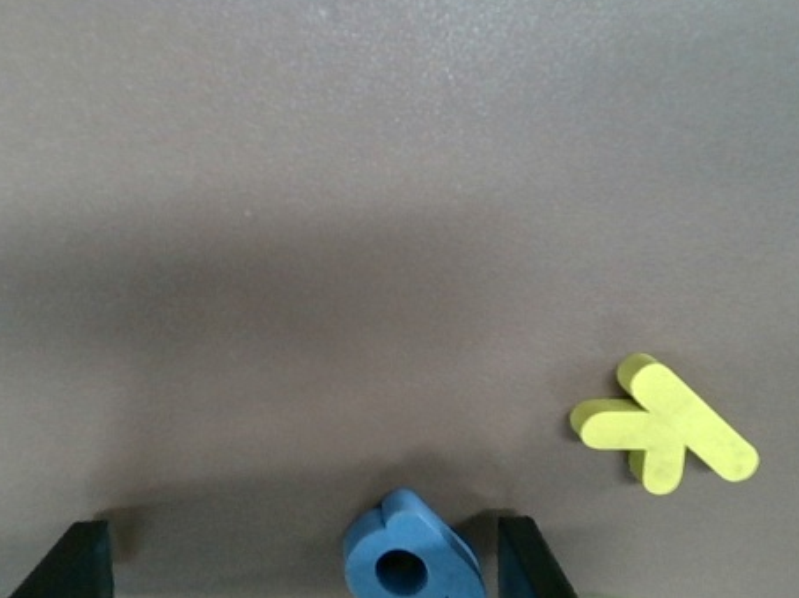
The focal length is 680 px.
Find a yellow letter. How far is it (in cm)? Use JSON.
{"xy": [666, 424], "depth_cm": 13.3}
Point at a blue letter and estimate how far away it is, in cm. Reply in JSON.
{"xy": [412, 568], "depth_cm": 14.3}
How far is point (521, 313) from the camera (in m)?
0.135
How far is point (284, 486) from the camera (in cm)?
14.3
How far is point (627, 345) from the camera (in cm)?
13.7
